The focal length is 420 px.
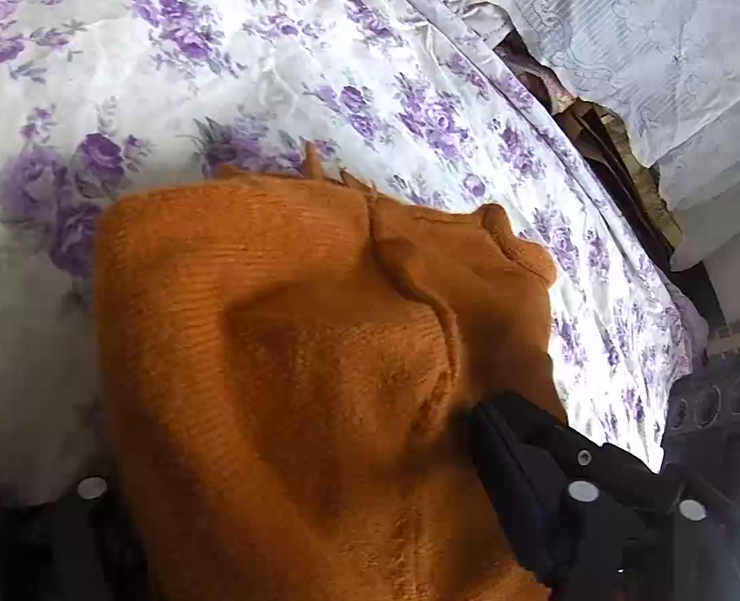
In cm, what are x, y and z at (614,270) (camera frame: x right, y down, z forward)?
(28.2, -3.5, 41.7)

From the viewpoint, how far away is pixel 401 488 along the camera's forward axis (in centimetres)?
8.0

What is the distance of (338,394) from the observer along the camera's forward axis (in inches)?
3.09

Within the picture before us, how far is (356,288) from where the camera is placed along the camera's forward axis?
0.315ft

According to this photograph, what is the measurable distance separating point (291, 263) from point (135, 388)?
0.145 feet

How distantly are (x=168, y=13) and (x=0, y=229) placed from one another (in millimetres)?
122

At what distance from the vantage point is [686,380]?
7.33 inches

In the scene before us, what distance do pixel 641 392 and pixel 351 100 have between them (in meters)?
0.44

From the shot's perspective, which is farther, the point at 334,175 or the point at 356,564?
the point at 334,175

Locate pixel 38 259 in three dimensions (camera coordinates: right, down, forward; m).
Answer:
(-0.074, -0.010, 0.071)

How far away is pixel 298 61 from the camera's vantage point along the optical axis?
190 mm

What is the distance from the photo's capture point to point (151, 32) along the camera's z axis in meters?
0.12

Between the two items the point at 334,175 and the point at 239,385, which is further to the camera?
the point at 334,175

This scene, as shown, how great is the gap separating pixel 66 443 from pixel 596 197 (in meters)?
0.48

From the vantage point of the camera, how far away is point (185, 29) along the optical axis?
134 millimetres

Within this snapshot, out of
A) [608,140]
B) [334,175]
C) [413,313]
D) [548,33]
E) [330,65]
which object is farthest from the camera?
[608,140]

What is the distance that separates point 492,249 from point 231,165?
9.7 centimetres

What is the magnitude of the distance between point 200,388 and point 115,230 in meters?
0.03

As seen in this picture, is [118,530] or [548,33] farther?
[548,33]

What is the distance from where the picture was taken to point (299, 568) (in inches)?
2.41

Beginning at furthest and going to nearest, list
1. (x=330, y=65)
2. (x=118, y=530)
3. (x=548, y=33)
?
(x=548, y=33), (x=330, y=65), (x=118, y=530)

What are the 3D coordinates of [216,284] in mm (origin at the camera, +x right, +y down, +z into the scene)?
(-30, -3, 77)

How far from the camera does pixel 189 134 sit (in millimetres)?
127
